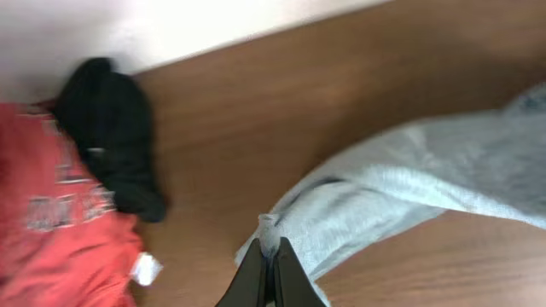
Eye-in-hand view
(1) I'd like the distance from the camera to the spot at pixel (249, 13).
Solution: about 40.0 centimeters
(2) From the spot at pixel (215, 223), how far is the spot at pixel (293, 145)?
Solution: about 15.9 centimeters
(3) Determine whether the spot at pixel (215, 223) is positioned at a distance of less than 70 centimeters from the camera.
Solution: yes
